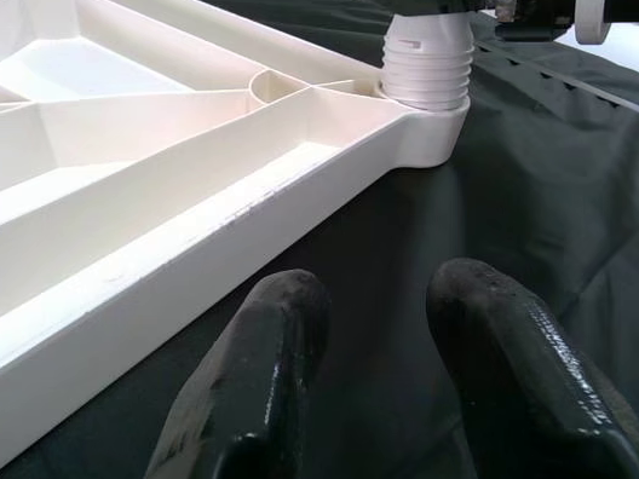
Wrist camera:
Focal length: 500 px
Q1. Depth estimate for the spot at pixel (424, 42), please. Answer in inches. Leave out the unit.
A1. 9.6

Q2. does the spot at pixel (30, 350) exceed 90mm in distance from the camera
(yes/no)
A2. yes

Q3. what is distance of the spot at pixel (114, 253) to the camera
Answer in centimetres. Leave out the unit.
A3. 17.7

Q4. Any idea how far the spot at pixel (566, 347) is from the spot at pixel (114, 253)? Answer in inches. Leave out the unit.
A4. 6.1

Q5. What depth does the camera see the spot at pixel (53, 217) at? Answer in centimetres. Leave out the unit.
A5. 15.7

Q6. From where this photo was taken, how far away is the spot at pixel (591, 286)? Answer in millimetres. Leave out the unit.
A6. 210

